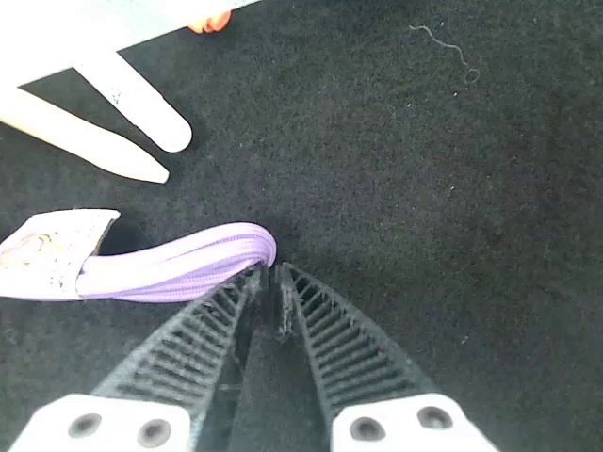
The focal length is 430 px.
Depth to pixel [399, 382], please.
Options: 4.3 centimeters | 8.7 centimeters
8.7 centimeters
Depth to pixel [105, 38], please.
Options: 14.1 centimeters | 25.1 centimeters
14.1 centimeters
Depth to pixel [84, 332], please.
Options: 63.0 centimeters | 14.2 centimeters | 6.8 centimeters | 29.9 centimeters
14.2 centimeters
Depth to pixel [431, 109], please.
Options: 6.8 centimeters | 14.9 centimeters | 10.0 centimeters
14.9 centimeters
Depth to pixel [408, 151], please.
Options: 14.8 centimeters | 10.2 centimeters
14.8 centimeters
Depth to pixel [565, 252], please.
Options: 14.8 centimeters | 27.5 centimeters
14.8 centimeters
